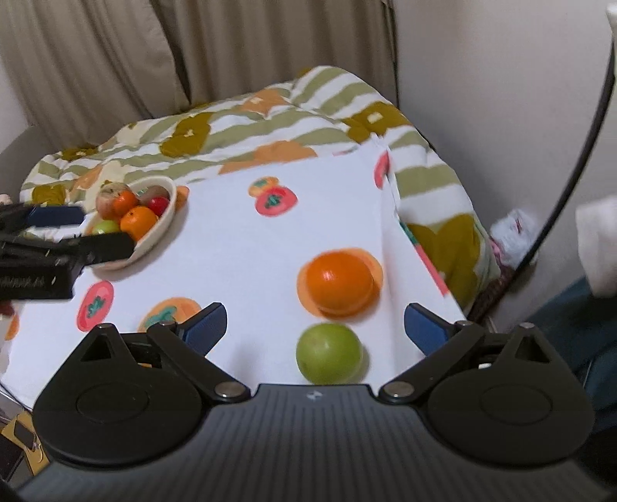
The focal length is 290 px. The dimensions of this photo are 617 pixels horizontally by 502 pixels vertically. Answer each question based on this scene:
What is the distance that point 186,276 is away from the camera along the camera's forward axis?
325 millimetres

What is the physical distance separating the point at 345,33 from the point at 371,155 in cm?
112.7

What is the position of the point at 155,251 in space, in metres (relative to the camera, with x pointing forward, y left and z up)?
(0.363, 0.222, -0.018)

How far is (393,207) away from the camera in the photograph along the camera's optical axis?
0.28 meters

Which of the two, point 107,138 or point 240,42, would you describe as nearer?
point 240,42

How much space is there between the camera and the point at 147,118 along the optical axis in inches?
49.52

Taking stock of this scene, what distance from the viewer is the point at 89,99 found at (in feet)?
3.60

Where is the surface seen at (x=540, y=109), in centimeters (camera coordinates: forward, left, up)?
(44.8, -52.0, 29.5)

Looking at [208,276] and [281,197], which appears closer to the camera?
[208,276]

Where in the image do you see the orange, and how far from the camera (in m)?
(339, 282), 0.240 m

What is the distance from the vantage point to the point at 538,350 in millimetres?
64

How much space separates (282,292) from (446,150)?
980 millimetres

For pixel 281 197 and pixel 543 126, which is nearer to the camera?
pixel 281 197

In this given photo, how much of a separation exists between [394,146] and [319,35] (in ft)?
2.89

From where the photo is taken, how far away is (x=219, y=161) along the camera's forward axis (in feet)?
2.78

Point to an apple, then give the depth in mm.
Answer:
[110, 195], 376 mm

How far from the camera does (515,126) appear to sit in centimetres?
56.2

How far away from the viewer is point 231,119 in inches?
36.16

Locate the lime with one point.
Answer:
(329, 353)

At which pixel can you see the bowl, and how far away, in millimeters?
[154, 232], 343 millimeters

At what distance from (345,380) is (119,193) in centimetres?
42.3
